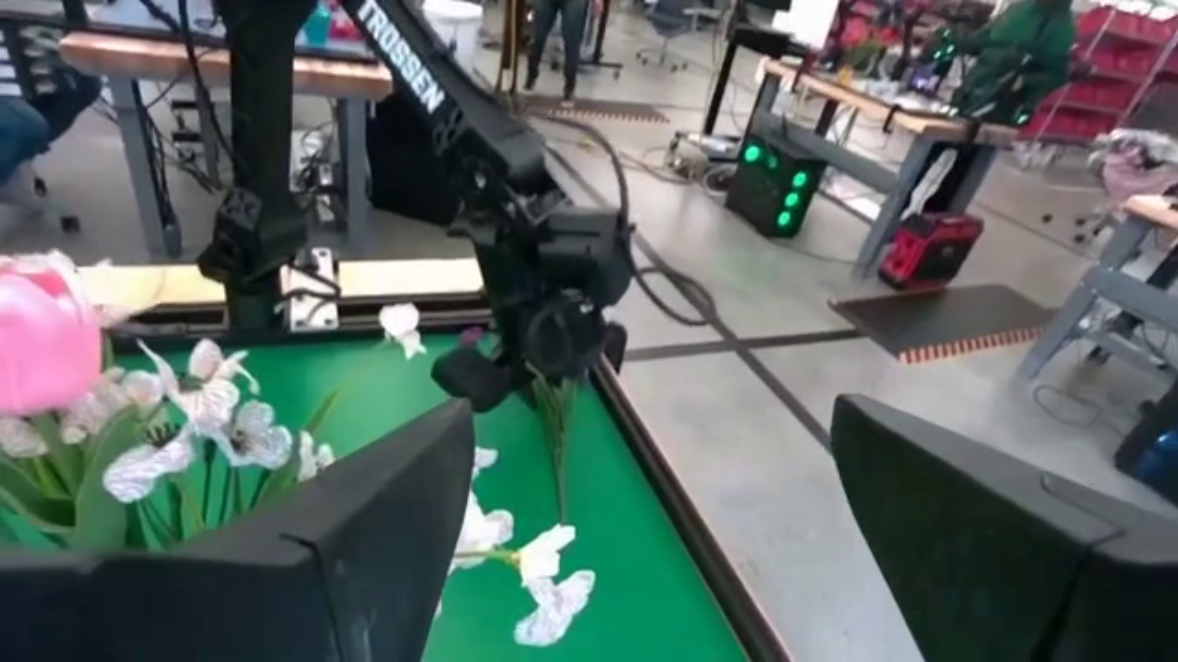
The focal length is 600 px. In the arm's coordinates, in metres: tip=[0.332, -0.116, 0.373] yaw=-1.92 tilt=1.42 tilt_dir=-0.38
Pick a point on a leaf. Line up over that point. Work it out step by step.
Leaf: pixel (100, 530)
Going straight down, the gripper lands: below the image
Gap right in the image ≈ -0.177 m
Gap up in the image ≈ 0.076 m
Image right, in the arm's axes = (cos(yaw), sin(yaw)) = (cos(-1.92), sin(-1.92)) = (-0.342, -0.940)
Image up, in the arm's axes = (-sin(yaw), cos(yaw)) = (0.940, -0.342)
Move = gap right * image right + gap up * image up = -0.177 * (-0.342, -0.940) + 0.076 * (0.940, -0.342) = (0.132, 0.140) m
New position = tip + move = (0.332, -0.116) + (0.132, 0.140) = (0.464, 0.024) m
Length of the move = sqrt(0.132^2 + 0.140^2) = 0.192 m
Lined up to begin with (within 0.02 m)? 0.192 >= 0.02, so no
